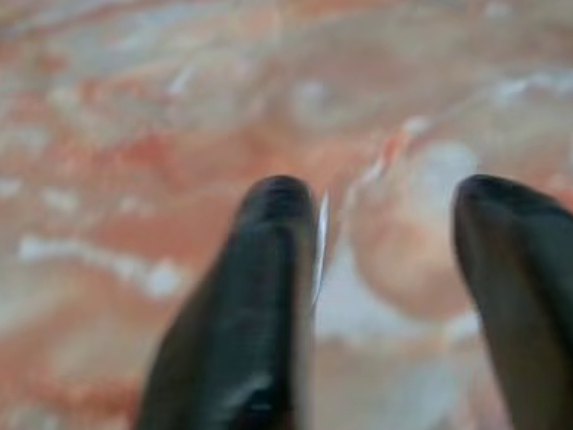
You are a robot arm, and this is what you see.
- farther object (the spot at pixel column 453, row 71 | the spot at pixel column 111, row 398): the spot at pixel column 453, row 71
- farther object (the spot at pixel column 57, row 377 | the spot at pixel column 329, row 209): the spot at pixel column 329, row 209
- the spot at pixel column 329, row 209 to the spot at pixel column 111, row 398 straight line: 100 millimetres
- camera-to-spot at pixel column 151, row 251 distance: 228 millimetres
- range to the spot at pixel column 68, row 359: 196 millimetres
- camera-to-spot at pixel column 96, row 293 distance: 216 millimetres
